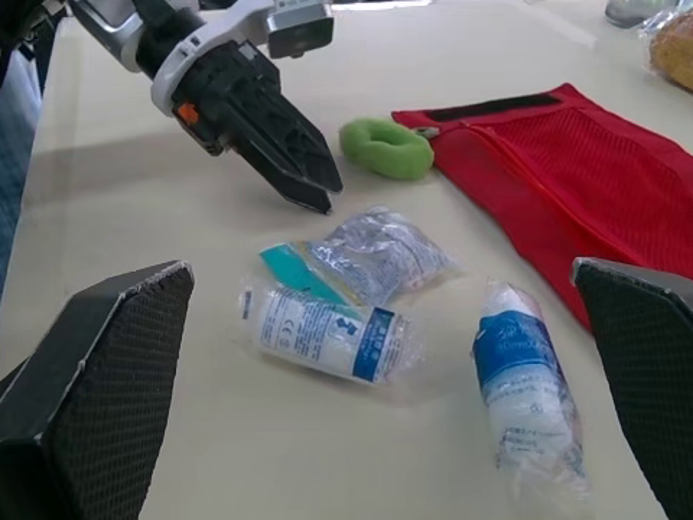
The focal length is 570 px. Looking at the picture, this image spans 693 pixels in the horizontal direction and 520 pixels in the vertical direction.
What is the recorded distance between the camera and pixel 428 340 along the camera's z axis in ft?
0.95

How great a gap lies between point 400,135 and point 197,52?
157 millimetres

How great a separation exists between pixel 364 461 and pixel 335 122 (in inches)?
11.97

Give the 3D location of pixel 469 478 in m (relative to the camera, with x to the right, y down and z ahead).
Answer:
(0.050, 0.089, 0.233)

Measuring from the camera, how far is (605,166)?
1.374 ft

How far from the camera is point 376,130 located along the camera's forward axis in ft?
1.35

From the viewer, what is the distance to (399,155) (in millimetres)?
397

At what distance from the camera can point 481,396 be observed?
265 mm

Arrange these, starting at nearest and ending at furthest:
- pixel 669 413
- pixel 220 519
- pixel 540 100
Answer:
pixel 669 413 < pixel 220 519 < pixel 540 100

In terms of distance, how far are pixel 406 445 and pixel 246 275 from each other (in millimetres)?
129

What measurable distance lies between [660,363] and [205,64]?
0.30m

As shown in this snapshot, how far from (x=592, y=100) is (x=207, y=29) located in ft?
1.27

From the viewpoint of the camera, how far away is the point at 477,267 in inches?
13.28

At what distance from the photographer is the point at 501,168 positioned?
403mm

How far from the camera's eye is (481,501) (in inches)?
8.88

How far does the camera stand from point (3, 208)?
83.3cm

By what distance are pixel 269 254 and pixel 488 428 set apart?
146 millimetres

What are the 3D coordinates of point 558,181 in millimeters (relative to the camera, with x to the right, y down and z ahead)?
(146, -55, 395)

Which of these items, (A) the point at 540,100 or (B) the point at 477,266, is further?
(A) the point at 540,100

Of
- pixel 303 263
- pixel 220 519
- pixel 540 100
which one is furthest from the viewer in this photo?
pixel 540 100

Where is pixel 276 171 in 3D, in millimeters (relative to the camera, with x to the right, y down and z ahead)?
(-43, -55, 344)

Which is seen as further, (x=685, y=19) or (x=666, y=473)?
(x=685, y=19)

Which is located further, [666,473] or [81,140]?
[81,140]
